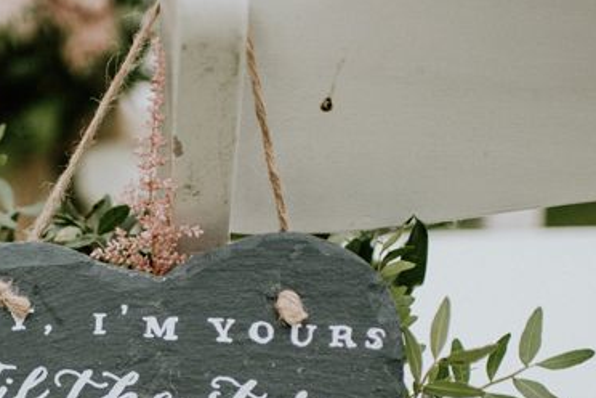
Prompt: Say the depth of the pink astilbe flower near (151,199). No need to be exact.
Response: 92 centimetres

Prompt: what is distance between the pink astilbe flower near (151,199) and the twine hanging string near (109,103)
No need to be exact.
Response: 5 centimetres

